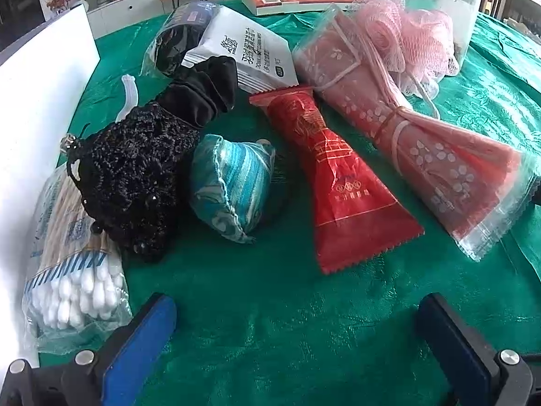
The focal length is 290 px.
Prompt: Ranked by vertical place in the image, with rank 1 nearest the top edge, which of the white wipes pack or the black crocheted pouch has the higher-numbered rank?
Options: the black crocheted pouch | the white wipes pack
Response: the black crocheted pouch

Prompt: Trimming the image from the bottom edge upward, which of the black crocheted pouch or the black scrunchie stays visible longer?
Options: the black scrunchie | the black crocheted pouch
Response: the black scrunchie

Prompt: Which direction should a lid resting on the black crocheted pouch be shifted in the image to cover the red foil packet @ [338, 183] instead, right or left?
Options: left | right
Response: right

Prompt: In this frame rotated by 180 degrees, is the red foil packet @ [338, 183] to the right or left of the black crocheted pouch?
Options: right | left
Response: left

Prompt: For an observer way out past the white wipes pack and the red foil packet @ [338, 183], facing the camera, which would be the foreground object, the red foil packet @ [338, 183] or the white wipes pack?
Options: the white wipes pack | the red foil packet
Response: the white wipes pack

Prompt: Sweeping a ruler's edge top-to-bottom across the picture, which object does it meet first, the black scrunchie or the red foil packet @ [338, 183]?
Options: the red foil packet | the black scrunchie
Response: the black scrunchie

